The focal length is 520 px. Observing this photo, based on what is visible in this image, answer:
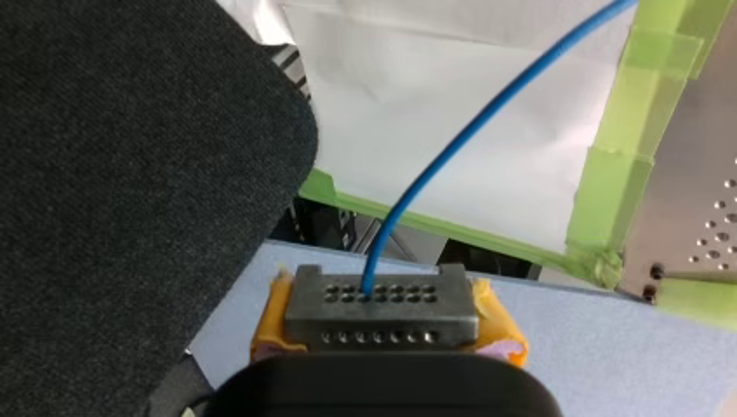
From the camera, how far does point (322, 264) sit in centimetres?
53.9

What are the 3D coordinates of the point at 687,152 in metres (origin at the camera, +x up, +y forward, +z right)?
(0.047, 0.344, 0.207)

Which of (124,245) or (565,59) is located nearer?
(565,59)

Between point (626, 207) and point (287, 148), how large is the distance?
0.958ft

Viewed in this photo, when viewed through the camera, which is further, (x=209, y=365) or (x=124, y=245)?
(x=209, y=365)

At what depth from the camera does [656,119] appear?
33.8 centimetres

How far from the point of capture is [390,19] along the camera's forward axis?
397 mm

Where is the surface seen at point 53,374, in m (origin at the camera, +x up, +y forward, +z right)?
(-0.101, 0.350, -0.212)

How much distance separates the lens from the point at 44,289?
0.347 metres

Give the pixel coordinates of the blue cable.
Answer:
(452,148)

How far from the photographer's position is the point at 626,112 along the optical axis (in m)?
0.343

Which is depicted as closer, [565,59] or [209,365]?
[565,59]

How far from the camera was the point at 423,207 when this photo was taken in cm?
51.6

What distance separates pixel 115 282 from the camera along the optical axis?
1.243 feet

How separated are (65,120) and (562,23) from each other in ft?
1.105

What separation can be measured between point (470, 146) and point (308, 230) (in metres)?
0.578

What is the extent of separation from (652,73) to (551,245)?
0.187m

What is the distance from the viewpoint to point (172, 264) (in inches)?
16.04
